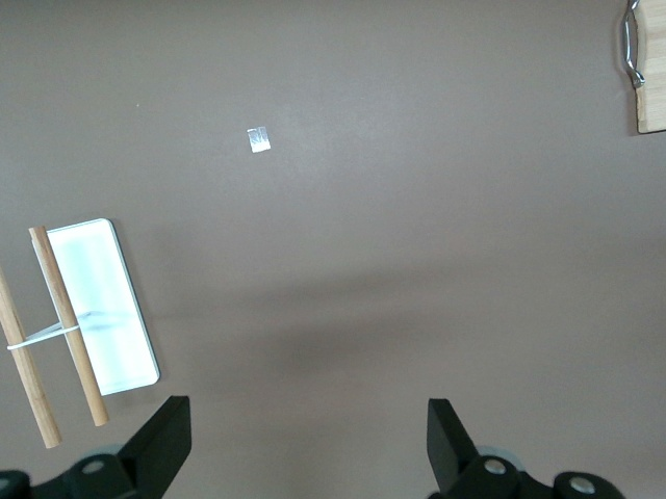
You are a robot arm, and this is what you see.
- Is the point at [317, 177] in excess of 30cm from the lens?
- yep
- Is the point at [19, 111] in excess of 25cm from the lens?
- yep
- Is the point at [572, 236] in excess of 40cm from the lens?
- yep
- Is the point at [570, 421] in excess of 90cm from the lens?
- nope
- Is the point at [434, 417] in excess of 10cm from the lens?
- yep
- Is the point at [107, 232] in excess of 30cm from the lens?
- yep
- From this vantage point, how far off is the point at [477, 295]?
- about 57.2cm
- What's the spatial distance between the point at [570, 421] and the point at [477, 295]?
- about 25.2cm
